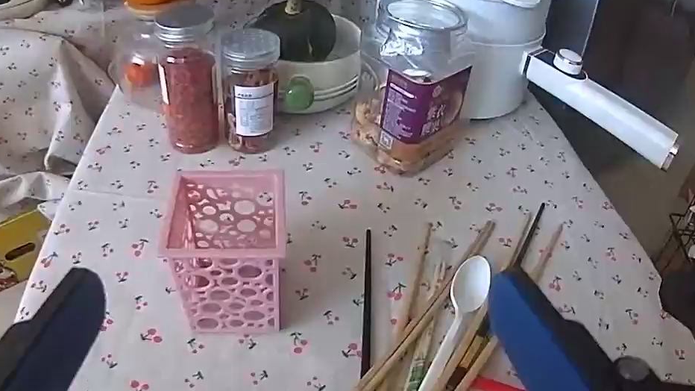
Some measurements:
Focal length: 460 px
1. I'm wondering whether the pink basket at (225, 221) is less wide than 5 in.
Yep
